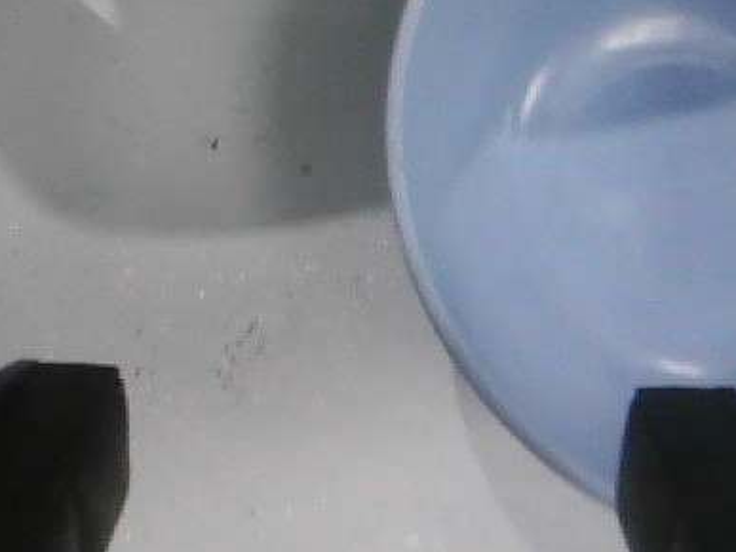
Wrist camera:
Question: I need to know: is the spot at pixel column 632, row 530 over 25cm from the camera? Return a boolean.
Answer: False

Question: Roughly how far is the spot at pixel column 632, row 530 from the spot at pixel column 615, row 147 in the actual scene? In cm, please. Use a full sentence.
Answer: The vector from the spot at pixel column 632, row 530 to the spot at pixel column 615, row 147 has a length of 13cm.

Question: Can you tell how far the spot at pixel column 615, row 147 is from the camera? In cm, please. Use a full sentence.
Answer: The range from the camera to the spot at pixel column 615, row 147 is 22cm.

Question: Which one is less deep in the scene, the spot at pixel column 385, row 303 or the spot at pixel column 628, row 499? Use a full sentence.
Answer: Weighing the spot at pixel column 385, row 303 against the spot at pixel column 628, row 499 for camera distance, the nearer is the spot at pixel column 628, row 499.

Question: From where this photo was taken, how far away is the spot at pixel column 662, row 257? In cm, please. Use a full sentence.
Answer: The distance between the camera and the spot at pixel column 662, row 257 comes out to 21cm.

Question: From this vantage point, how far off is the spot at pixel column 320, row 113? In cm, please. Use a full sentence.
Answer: The estimated depth of the spot at pixel column 320, row 113 from the camera is 22cm.

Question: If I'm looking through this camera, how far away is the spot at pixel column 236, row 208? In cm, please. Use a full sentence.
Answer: The camera is separated from the spot at pixel column 236, row 208 by 22cm.

